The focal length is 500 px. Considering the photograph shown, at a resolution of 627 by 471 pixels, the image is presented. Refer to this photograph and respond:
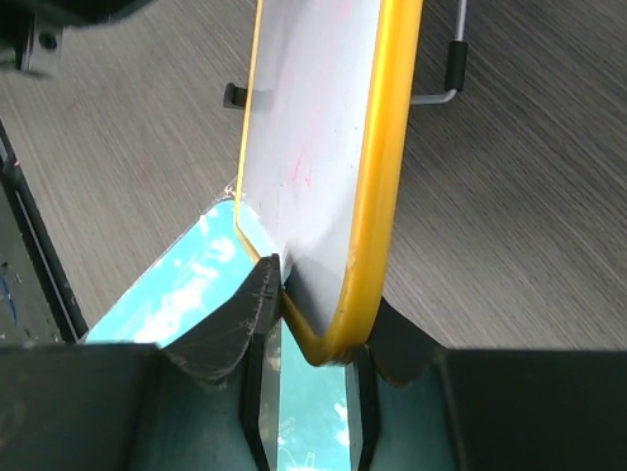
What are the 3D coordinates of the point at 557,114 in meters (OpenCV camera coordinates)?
(0.130, -0.065, 0.258)

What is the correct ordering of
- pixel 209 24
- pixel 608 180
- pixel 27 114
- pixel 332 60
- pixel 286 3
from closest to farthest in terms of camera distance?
pixel 332 60 < pixel 286 3 < pixel 608 180 < pixel 209 24 < pixel 27 114

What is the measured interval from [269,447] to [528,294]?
20.0 centimetres

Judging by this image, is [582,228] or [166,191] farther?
[166,191]

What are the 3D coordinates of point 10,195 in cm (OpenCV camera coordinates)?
(-34.1, -4.5, 56.2)

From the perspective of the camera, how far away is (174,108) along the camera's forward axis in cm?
41.7

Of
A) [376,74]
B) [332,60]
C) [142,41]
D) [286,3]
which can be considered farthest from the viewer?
[142,41]

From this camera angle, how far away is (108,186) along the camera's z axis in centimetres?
46.3

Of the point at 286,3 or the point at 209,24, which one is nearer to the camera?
the point at 286,3

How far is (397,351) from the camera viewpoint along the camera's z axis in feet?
0.271

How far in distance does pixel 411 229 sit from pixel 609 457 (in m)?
0.276

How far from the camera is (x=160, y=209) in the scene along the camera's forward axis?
16.72 inches

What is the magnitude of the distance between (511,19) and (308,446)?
11.64 inches

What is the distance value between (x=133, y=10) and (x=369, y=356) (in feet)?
0.421

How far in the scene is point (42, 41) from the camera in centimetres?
15.2

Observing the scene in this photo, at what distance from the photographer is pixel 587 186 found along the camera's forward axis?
0.822 ft

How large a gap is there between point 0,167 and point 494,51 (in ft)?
1.830

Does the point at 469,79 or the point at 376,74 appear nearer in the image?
the point at 376,74

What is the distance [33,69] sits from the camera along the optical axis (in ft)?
0.495

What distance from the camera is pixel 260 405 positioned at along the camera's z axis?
0.096 meters

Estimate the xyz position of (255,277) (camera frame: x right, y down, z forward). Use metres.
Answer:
(-0.015, 0.011, 0.130)

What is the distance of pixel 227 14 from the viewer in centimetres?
38.6

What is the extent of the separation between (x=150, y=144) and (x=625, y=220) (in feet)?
1.186
